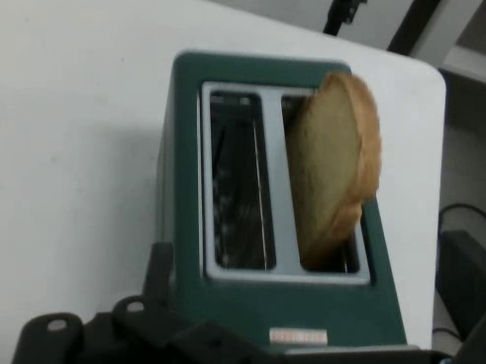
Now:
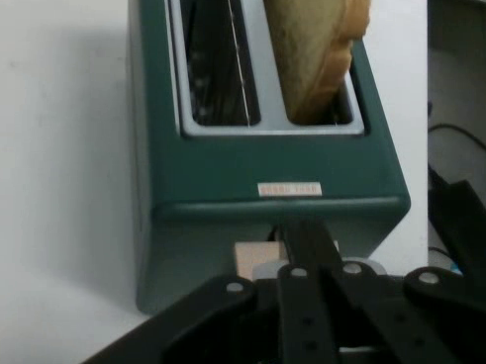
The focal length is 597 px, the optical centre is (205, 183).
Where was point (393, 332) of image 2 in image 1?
out of view
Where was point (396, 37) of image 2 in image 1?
[412, 149]
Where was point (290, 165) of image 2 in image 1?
[300, 312]
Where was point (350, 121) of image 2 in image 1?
[358, 269]
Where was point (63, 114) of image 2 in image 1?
[97, 209]
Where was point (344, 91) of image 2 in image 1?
[354, 240]
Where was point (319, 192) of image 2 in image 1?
[325, 340]
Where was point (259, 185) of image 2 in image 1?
[271, 331]
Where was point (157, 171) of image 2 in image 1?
[181, 311]
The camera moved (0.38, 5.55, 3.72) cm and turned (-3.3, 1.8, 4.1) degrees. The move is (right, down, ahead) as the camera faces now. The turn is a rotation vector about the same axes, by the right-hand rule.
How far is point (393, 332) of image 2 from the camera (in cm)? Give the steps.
Same point in image 1: out of view, so can't triangulate
Depth ≈ 11.5 cm
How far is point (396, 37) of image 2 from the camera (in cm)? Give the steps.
Same point in image 1: (412, 149)
Lens distortion: small
With the camera's turn undone = (412, 149) rotated by (3.3, -1.8, -4.1) degrees = (388, 101)
Disparity in y = 101 - 37 = 64 px
Pixels from centre = 101 - 183 = -82 px
Depth = (focal length · move down - pixels from centre · move ahead) / disparity = (597 · 5.55 - (-82) · 3.72) / 64 = (3313.35 - (-305.04)) / 64 = 3618.39 / 64 = 56.5 cm
